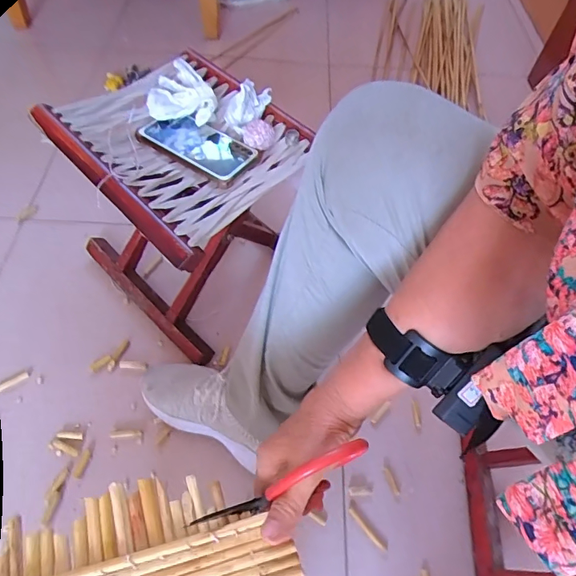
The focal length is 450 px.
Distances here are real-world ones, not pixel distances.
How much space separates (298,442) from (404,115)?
0.923 feet

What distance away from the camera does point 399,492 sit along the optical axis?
0.655 meters

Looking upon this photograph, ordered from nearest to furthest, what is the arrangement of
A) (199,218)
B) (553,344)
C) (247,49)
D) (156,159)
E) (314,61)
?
(553,344) < (199,218) < (156,159) < (247,49) < (314,61)

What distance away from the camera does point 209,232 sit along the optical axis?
0.513m

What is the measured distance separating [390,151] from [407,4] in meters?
1.577

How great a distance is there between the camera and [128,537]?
1.068 ft

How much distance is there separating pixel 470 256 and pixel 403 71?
113.2cm

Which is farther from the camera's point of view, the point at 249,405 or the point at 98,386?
the point at 98,386

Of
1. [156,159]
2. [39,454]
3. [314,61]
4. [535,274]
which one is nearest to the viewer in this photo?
[535,274]

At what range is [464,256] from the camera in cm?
30.8

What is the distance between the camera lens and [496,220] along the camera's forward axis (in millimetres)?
299

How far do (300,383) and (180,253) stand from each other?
20.7 centimetres

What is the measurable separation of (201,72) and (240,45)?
0.641 meters

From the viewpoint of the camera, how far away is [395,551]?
0.611 metres

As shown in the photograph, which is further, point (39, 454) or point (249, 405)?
point (39, 454)

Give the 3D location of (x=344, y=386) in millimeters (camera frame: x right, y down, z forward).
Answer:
(43, 75, 344)

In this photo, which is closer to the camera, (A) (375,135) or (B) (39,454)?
(A) (375,135)

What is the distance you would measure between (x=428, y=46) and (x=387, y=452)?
1.152 metres

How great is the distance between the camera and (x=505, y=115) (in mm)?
1289

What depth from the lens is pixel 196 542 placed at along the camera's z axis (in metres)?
0.323

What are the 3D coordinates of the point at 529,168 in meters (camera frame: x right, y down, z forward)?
(0.149, -0.074, 0.278)

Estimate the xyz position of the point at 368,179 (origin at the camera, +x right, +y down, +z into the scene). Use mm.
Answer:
(67, -90, 371)

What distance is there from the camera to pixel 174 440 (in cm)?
65.9
